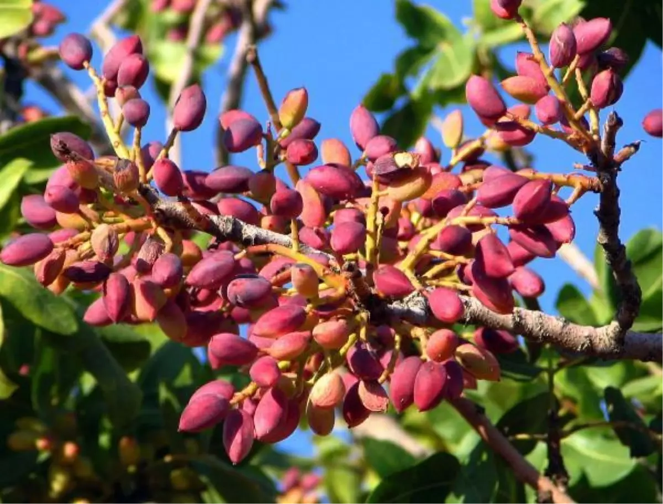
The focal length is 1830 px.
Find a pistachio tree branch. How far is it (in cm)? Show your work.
Location: (612, 229)
Opposite edges: (608, 115), (626, 330)
Size in pixels = sqrt((626 - 608)^2 + (330 - 115)^2) = 216 px
Physical size: about 8.2 cm
Distance from the camera = focal length * physical size / size in pixels = 1830 * 8.2 / 216 = 69.5 cm
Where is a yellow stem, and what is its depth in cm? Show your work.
Location: (106, 115)
Opposite edges: (86, 62), (123, 158)
Size in pixels = sqrt((123 - 86)^2 + (158 - 62)^2) = 103 px
Physical size: about 4.3 cm
Distance from the camera = focal length * physical size / size in pixels = 1830 * 4.3 / 103 = 76.4 cm
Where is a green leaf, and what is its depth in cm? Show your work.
Location: (110, 378)
Opposite edges: (80, 327), (132, 421)
Size in pixels = sqrt((132 - 80)^2 + (421 - 327)^2) = 107 px
Physical size: about 5.4 cm
Distance from the camera = focal length * physical size / size in pixels = 1830 * 5.4 / 107 = 92.4 cm
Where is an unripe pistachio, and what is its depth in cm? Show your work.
Location: (293, 107)
Opposite edges: (284, 127), (302, 87)
Size in pixels = sqrt((302 - 284)^2 + (127 - 87)^2) = 44 px
Physical size: about 1.9 cm
Distance from the camera = focal length * physical size / size in pixels = 1830 * 1.9 / 44 = 79.0 cm
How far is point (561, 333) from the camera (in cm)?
73.4
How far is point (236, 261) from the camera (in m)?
0.74
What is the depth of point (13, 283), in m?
0.90
